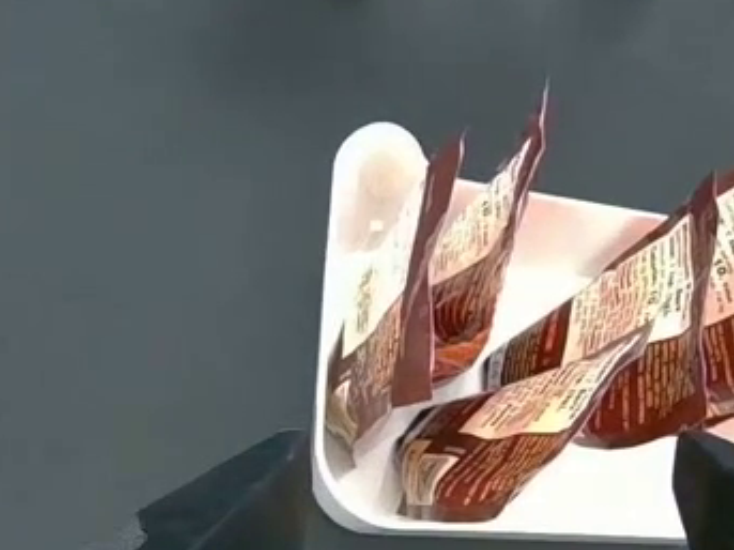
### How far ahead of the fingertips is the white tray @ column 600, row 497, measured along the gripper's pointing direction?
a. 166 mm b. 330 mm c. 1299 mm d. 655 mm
a.

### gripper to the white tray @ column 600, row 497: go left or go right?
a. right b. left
a.

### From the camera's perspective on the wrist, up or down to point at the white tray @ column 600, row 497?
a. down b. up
a.

